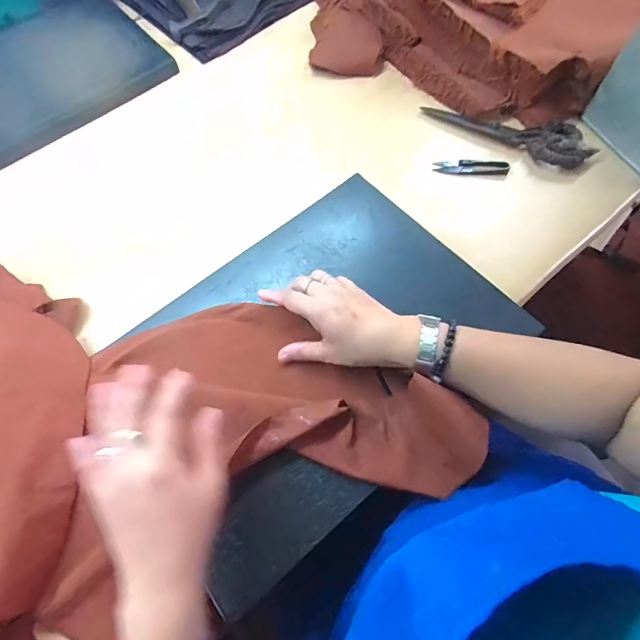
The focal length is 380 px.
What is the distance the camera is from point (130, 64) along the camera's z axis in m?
0.621

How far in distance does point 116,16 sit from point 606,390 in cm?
89.1

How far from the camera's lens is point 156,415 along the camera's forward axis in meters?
0.284

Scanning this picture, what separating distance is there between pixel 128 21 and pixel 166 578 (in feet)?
2.682

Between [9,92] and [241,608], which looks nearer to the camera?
[241,608]

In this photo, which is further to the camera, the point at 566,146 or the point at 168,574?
the point at 566,146

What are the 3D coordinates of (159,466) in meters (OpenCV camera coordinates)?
(-0.112, 0.102, 0.269)

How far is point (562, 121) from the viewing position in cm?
54.2

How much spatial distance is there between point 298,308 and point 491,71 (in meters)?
0.452

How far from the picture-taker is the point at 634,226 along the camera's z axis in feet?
2.472

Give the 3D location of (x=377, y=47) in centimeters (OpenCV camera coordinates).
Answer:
(8.6, -40.4, 57.0)

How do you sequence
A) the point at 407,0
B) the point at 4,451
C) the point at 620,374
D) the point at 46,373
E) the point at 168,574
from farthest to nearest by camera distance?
1. the point at 407,0
2. the point at 46,373
3. the point at 4,451
4. the point at 620,374
5. the point at 168,574

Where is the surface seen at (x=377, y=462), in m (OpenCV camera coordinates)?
(0.054, 0.134, 0.360)

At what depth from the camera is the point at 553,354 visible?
1.115 feet

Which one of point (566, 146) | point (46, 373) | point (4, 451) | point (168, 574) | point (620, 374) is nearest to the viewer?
point (168, 574)

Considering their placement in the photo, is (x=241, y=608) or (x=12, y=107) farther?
(x=12, y=107)

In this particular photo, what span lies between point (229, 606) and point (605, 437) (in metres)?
0.347

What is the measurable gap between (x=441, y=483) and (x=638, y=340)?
657 mm

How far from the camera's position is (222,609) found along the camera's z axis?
1.065 feet

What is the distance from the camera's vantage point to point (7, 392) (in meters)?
0.372

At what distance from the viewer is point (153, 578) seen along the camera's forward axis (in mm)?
257

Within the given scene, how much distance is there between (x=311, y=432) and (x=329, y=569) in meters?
0.315

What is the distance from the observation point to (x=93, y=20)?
0.655m
